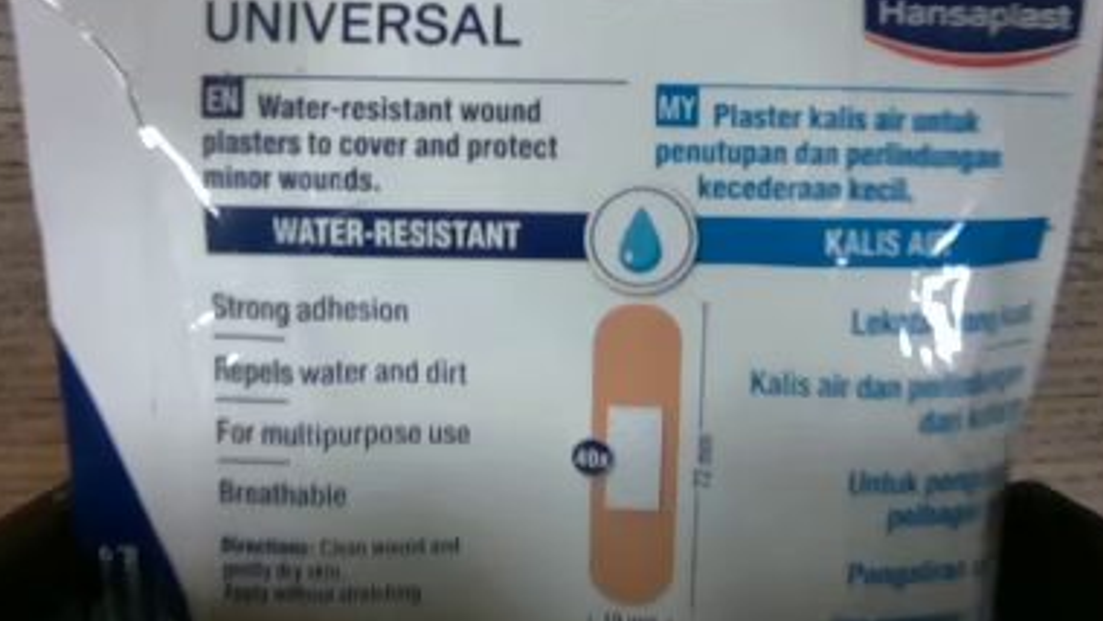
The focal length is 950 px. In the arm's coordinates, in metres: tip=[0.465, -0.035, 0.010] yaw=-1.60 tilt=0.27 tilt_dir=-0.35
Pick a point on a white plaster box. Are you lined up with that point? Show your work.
White plaster box: pixel (561, 323)
Spot straight below the gripper: (575, 519)
Gap right in the image ≈ -0.004 m
Gap up in the image ≈ 0.028 m
Image right, in the arm's axes = (cos(yaw), sin(yaw)) = (cos(-1.60), sin(-1.60)) = (-0.029, -1.000)
Image up, in the arm's axes = (-sin(yaw), cos(yaw)) = (1.000, -0.029)
Move = gap right · image right + gap up · image up = -0.004 · (-0.029, -1.000) + 0.028 · (1.000, -0.029) = (0.028, 0.003) m
New position = tip + move = (0.465, -0.035) + (0.028, 0.003) = (0.493, -0.032) m
Distance to move = √(0.028² + 0.003²) = 0.028 m
Lined up (within 0.02 m)? 0.028 ≥ 0.02, so no
